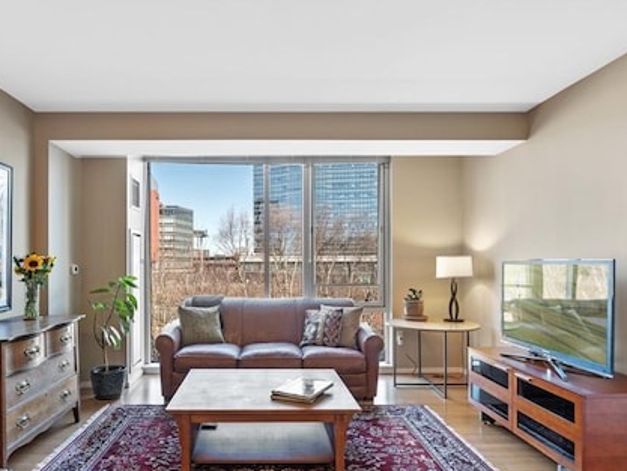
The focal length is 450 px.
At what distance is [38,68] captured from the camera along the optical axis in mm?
2953

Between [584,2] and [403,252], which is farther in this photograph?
[403,252]

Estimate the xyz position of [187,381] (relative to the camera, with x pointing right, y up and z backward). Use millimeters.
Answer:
(-865, -996, -2952)

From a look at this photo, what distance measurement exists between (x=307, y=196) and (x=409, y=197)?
3.66ft

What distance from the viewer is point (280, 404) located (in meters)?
2.55

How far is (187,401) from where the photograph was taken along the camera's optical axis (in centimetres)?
253

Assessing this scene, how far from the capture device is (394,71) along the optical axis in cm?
323

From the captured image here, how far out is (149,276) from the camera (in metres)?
4.94

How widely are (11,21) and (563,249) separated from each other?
388cm

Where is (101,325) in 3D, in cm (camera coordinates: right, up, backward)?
(-214, -91, -431)

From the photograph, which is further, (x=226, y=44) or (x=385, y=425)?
(x=385, y=425)

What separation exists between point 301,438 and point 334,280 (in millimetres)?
2433

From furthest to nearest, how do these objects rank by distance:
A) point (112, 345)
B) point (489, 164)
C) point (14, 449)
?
point (489, 164) > point (112, 345) > point (14, 449)

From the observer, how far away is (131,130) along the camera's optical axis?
150 inches

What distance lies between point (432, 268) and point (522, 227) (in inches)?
46.2

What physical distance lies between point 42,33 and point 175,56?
75 centimetres

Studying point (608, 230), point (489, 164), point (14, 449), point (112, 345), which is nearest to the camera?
point (14, 449)

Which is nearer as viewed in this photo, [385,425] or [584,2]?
[584,2]

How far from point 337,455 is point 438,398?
199cm

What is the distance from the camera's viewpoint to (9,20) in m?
2.35

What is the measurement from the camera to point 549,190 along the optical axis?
379 centimetres

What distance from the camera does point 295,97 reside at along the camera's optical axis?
3628 mm

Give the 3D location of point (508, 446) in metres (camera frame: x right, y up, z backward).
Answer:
(1.33, -1.45, -3.17)
